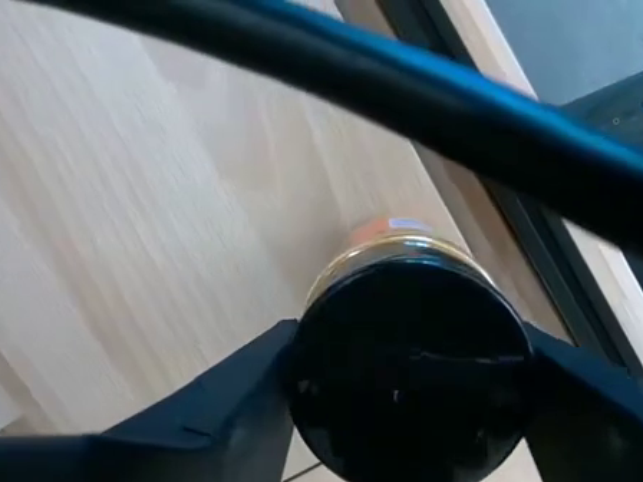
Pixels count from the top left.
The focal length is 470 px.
> Is the black lid @ 411,353 less than 4.5 cm away from the gripper tips or not?
A: No
B: Yes
B
